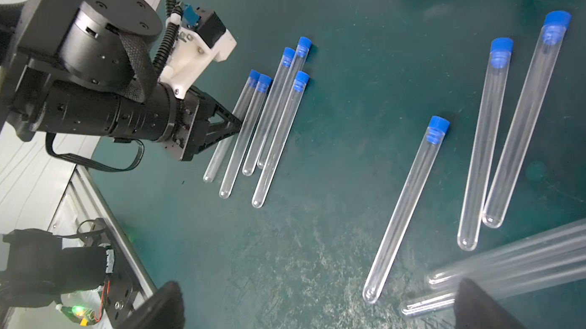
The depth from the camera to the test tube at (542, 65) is 227 mm.
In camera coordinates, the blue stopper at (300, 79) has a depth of 352 mm.
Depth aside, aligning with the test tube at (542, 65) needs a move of 180 mm to the right and 34 mm up.
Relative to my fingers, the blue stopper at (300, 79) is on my left.
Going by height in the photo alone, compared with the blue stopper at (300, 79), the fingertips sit lower.
